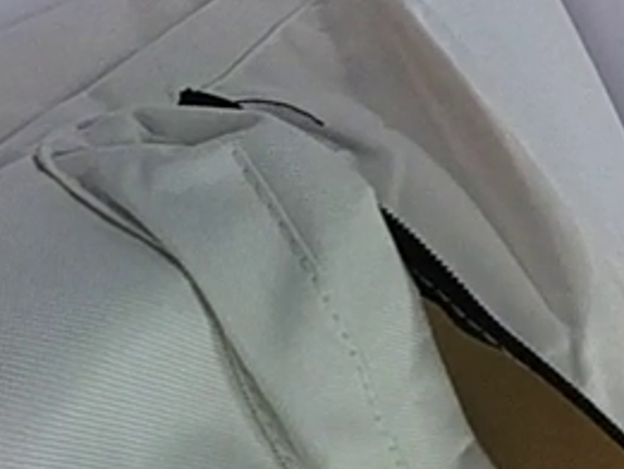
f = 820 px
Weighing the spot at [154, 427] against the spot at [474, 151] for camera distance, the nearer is the spot at [154, 427].
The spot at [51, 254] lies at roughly 160 millimetres from the camera.
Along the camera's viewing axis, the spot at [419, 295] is 178 millimetres out.
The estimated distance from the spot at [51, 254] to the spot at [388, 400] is 80 millimetres.
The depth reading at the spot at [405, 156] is 218 millimetres.
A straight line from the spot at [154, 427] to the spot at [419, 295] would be 64 millimetres long.
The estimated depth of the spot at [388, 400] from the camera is 178 millimetres.
